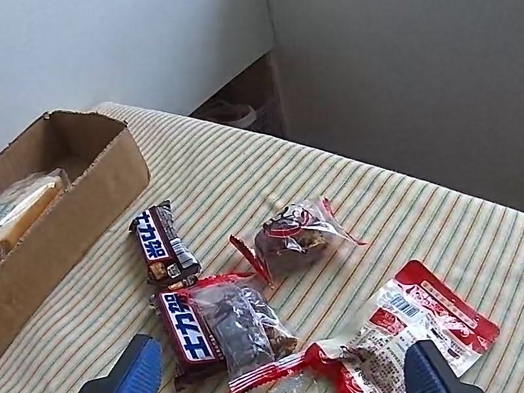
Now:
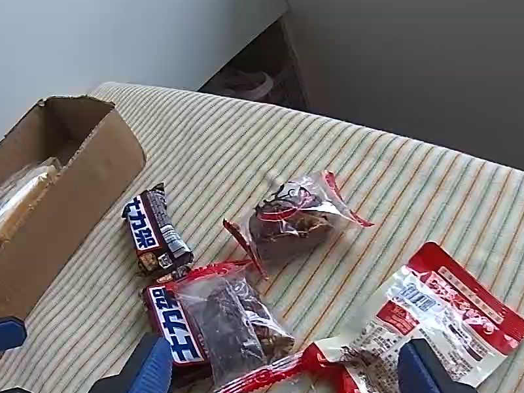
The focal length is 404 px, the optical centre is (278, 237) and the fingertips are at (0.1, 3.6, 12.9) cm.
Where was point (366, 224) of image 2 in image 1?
[358, 243]
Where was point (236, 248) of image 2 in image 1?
[241, 261]
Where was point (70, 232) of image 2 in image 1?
[77, 240]
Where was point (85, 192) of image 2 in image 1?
[94, 203]
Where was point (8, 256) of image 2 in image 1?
[19, 258]
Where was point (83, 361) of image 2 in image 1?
[90, 362]
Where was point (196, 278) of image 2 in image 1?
[205, 286]
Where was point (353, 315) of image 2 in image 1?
[348, 320]
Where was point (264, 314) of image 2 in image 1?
[272, 316]
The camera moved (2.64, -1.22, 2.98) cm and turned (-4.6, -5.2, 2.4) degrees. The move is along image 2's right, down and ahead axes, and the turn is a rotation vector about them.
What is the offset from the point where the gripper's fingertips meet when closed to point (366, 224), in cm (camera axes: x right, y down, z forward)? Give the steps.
Same point in image 1: (358, 243)
Lens distortion: small
With the camera's turn undone = (358, 243) rotated by (4.6, 5.2, -2.4) degrees = (397, 206)
Disparity in x = 397 − 366 = 31 px
Pixels from centre = 397 − 278 = 119 px
Depth = (focal length × move right − pixels from centre × move ahead) / disparity = (404 × 2.64 − 119 × 2.98) / 31 = (1066.56 − 354.62) / 31 = 711.94 / 31 = 23.0 cm
Right of the camera = (x − centre x) × depth / focal length = (366 − 278) × 23.0 / 404 = 5.0 cm
Down from the camera = (y − centre y) × depth / focal length = (224 − 237) × 23.0 / 404 = -0.7 cm
Offset = (right, down, depth) − fingertips = (5.0, -0.7, 23.0) − (0.1, 3.6, 12.9) = (4.9, -4.3, 10.1) cm
Between the fingers? no
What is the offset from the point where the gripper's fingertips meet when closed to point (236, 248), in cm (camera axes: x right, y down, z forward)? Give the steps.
Same point in image 1: (241, 261)
Lens distortion: small
With the camera's turn undone = (241, 261) rotated by (4.6, 5.2, -2.4) degrees = (278, 229)
Disparity in x = 278 − 236 = 42 px
Pixels from centre = 278 − 278 = 0 px
Depth = (focal length × move right − pixels from centre × move ahead) / disparity = (404 × 2.64 − 0 × 2.98) / 42 = (1066.56 − 0) / 42 = 1066.56 / 42 = 25.4 cm
Right of the camera = (x − centre x) × depth / focal length = (236 − 278) × 25.4 / 404 = -2.6 cm
Down from the camera = (y − centre y) × depth / focal length = (248 − 237) × 25.4 / 404 = 0.7 cm
Offset = (right, down, depth) − fingertips = (-2.6, 0.7, 25.4) − (0.1, 3.6, 12.9) = (-2.7, -2.9, 12.5) cm
Between the fingers? no
